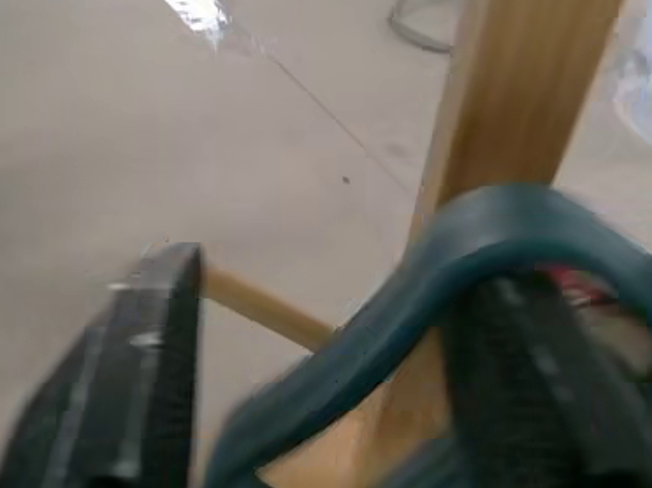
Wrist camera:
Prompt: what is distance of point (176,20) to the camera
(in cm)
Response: 51.9 centimetres.

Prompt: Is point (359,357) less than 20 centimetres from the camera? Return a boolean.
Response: True

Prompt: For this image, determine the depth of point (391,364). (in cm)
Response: 8.6 centimetres.

